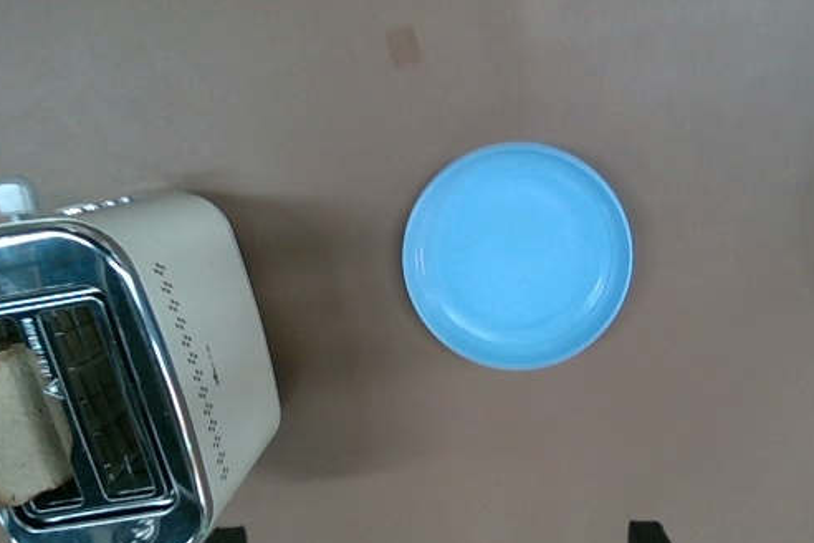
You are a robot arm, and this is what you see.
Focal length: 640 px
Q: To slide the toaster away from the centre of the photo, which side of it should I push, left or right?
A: Right
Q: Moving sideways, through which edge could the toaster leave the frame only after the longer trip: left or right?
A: Right
